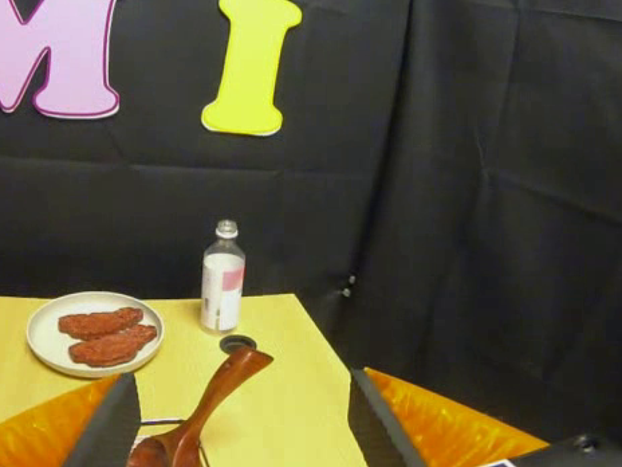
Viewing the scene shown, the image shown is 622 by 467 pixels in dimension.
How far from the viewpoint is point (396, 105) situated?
37.70 inches

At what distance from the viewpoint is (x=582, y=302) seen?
2.071 ft

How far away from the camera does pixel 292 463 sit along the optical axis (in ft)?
1.333

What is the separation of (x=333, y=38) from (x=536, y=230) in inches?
23.48

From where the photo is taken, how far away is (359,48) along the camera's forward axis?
2.812ft

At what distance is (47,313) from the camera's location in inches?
21.70

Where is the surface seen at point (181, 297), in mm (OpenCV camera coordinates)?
(-268, 157, 861)

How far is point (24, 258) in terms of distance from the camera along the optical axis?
0.656 m

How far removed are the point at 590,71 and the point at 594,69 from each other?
0.034 feet

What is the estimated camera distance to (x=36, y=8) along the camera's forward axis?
1.610ft

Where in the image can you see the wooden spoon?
(201, 415)

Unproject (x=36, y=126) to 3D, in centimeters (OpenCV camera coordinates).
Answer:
(-45.4, -19.6, 58.3)

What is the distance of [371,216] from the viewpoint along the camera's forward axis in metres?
1.032

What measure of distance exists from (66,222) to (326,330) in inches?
29.40

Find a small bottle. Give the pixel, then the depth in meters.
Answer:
(223, 277), 0.600 meters

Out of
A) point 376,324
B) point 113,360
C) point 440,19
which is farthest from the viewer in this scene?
point 376,324

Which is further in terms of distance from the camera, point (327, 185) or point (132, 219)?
point (327, 185)

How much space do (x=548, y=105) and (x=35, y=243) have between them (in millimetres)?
984

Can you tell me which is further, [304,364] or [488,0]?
[488,0]
